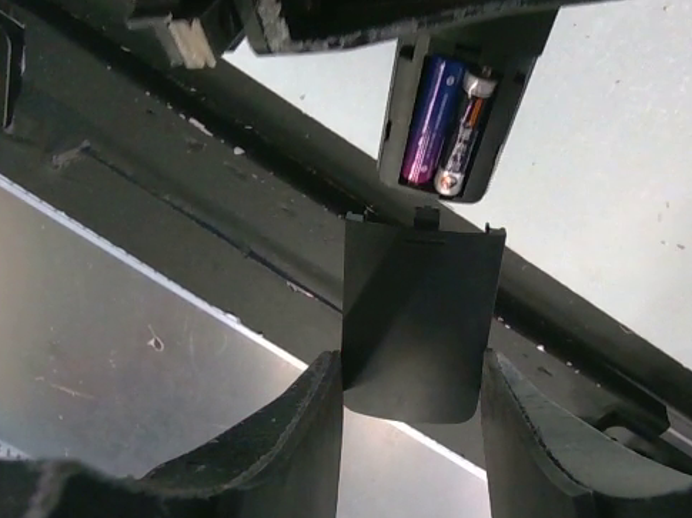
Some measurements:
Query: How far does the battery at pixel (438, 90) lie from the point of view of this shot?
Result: It's roughly 0.134 metres from the lens.
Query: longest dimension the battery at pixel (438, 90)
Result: Maybe 0.034 metres.
